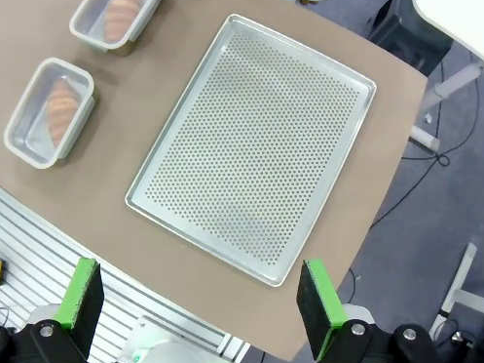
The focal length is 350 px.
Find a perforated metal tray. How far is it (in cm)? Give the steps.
Position in the image: (242, 167)
Edge pixels: (176, 105), (331, 188)
Apparent size = sqrt((331 - 176)**2 + (188 - 105)**2) = 176 px
True size ~ 30.8 cm
Depth = focal length * true size / apparent size = 350 * 30.8 / 176 = 61.2 cm
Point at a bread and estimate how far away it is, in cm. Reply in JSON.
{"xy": [125, 6], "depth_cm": 64.7}
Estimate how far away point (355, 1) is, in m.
1.56
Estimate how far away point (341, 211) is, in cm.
57.9
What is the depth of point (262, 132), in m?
0.61
